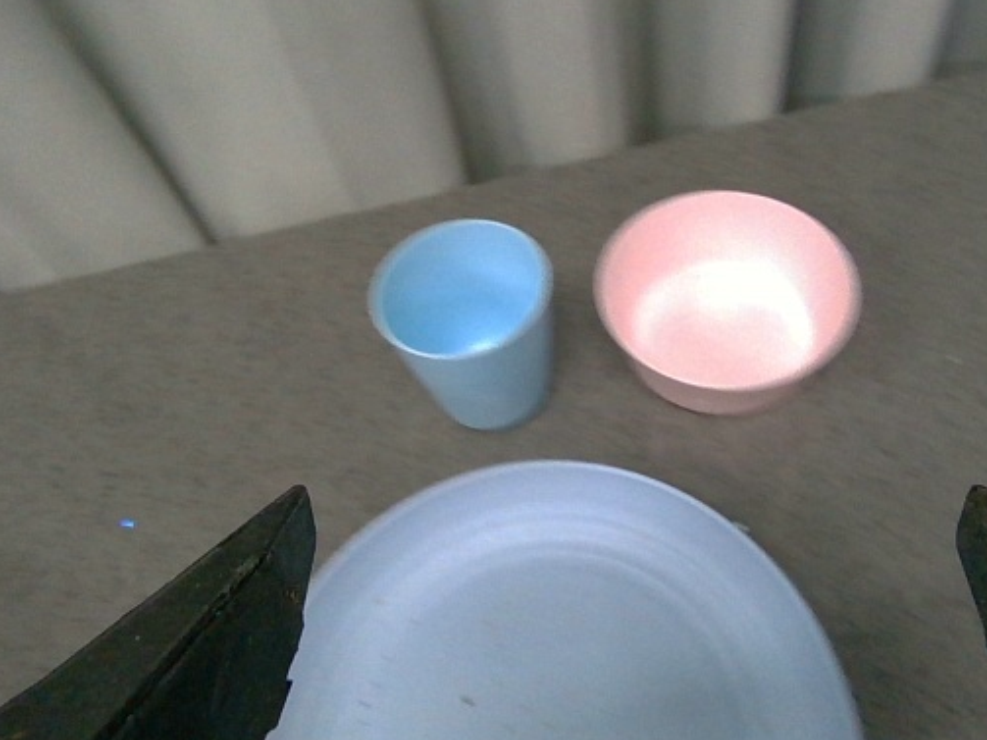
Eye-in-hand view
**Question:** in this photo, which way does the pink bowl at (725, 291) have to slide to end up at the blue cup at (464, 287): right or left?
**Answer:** left

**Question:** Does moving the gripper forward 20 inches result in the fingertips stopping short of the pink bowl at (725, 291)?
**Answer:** no

